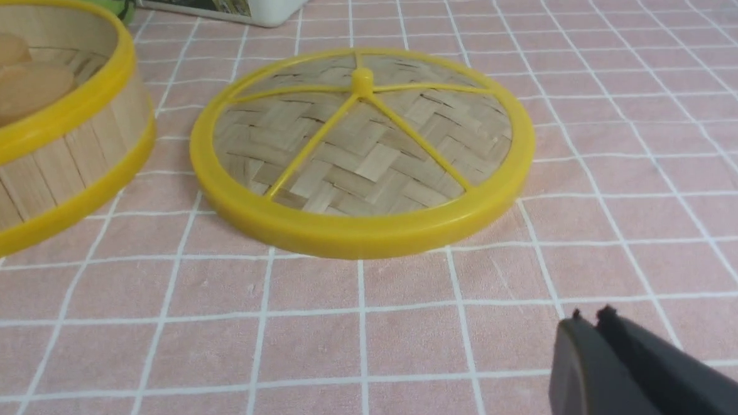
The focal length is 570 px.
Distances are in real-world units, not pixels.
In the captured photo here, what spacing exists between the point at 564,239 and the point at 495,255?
0.139 ft

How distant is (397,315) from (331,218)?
64mm

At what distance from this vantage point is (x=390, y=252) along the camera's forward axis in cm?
30.6

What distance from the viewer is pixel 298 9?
563 millimetres

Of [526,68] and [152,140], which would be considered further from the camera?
[526,68]

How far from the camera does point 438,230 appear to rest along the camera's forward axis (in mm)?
305

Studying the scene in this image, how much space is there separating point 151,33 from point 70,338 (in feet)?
1.15

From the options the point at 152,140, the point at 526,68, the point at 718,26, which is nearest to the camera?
the point at 152,140

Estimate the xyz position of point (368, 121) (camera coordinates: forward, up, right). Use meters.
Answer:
(0.352, 0.053, 0.000)

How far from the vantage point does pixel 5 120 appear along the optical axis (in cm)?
29.9

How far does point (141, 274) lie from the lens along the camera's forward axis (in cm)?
30.2

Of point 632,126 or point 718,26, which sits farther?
point 718,26

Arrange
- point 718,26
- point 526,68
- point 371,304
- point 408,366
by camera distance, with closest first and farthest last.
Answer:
point 408,366 → point 371,304 → point 526,68 → point 718,26

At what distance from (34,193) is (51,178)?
0.44 inches

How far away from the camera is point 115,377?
0.838 feet

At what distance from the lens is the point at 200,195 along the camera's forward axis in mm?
353

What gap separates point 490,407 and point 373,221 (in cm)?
11.2

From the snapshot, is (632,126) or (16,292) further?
(632,126)

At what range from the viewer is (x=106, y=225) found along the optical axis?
333 millimetres

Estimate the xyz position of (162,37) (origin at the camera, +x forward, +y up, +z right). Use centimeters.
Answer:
(52.8, 15.5, -18.9)

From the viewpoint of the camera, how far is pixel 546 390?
0.807 feet

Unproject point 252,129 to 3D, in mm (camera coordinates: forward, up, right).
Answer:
(364, 49, -74)

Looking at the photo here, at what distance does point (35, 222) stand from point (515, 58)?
1.240 feet
